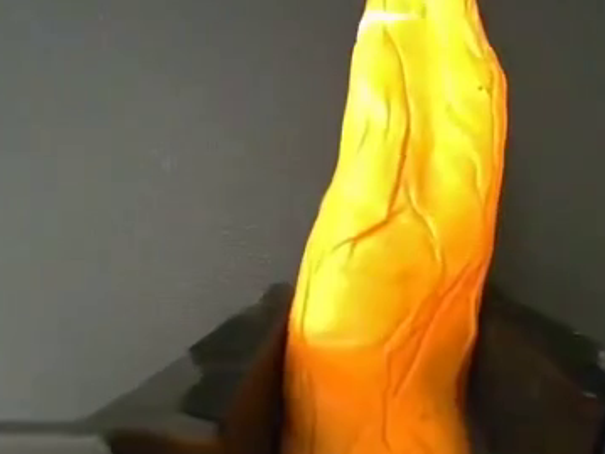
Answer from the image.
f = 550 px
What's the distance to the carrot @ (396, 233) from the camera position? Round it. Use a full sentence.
The estimated depth of the carrot @ (396, 233) from the camera is 0.08 metres.

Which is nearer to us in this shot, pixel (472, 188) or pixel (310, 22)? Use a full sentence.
When pixel (472, 188) and pixel (310, 22) are compared by distance to the camera, the closer is pixel (472, 188).

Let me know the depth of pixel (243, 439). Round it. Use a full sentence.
Along the camera's viewing axis, pixel (243, 439) is 0.07 metres out.

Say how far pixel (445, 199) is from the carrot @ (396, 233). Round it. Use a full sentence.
A string stretched from pixel (445, 199) to the carrot @ (396, 233) would measure 0.01 metres.

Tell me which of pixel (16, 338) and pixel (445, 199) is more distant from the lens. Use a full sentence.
Out of pixel (16, 338) and pixel (445, 199), the one further from the camera is pixel (16, 338).

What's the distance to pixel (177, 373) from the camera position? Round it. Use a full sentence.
The depth of pixel (177, 373) is 0.07 metres.

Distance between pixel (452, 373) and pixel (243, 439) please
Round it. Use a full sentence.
The distance from pixel (452, 373) to pixel (243, 439) is 0.04 metres.

